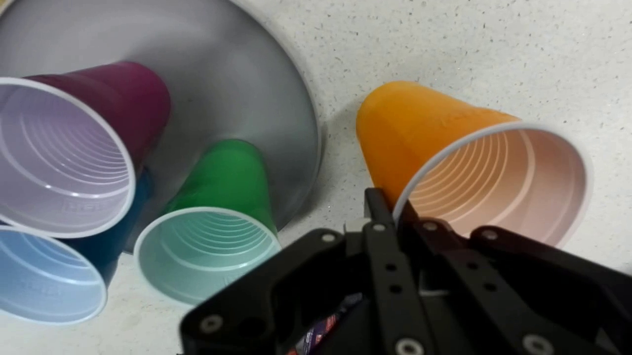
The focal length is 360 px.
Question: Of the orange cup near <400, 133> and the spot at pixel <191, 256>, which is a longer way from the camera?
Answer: The spot at pixel <191, 256>

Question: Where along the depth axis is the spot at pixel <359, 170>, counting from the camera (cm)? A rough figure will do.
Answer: Approx. 34 cm

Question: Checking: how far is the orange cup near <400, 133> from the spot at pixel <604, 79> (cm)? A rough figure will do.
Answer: Approx. 25 cm

